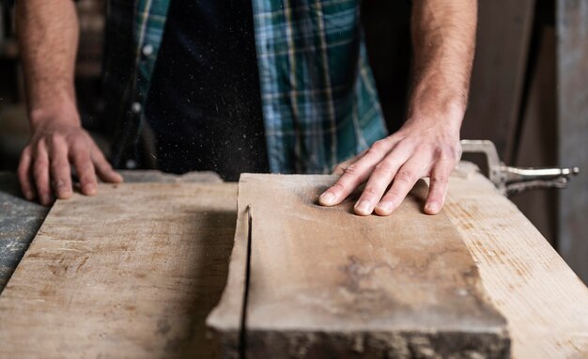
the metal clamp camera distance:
1.25 meters
